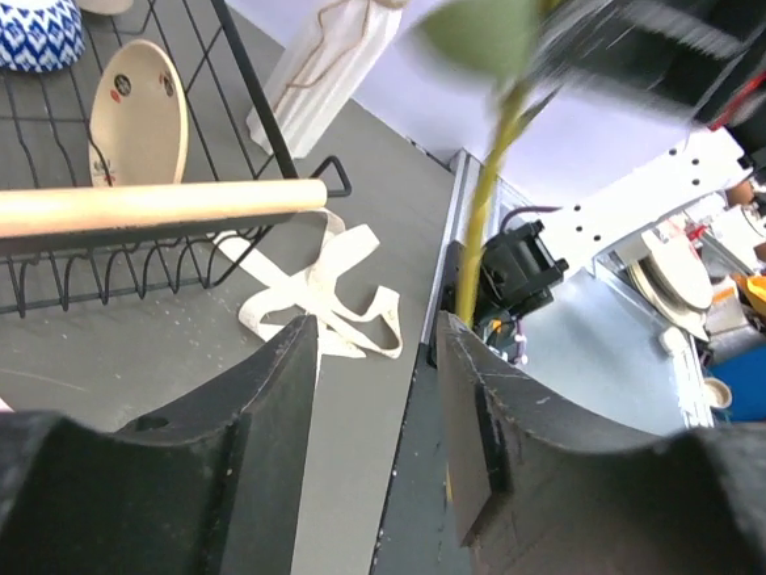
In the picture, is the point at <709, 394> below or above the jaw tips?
below
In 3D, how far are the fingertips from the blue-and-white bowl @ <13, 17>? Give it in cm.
44.7 centimetres
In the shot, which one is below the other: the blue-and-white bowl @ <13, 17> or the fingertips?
the fingertips
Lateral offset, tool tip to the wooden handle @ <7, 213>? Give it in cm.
14.7 centimetres left
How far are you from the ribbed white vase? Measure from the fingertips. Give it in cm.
39.4 centimetres
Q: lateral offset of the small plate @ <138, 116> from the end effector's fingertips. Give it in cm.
19.6 centimetres left
